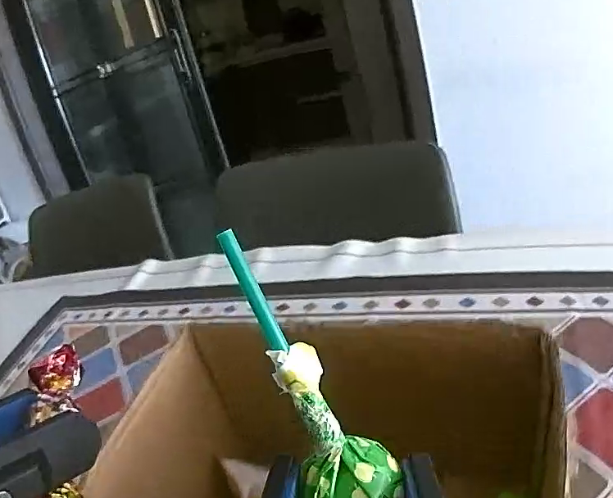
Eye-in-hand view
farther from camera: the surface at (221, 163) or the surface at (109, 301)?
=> the surface at (221, 163)
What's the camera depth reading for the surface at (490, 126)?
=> about 4.2 ft
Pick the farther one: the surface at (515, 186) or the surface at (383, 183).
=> the surface at (515, 186)
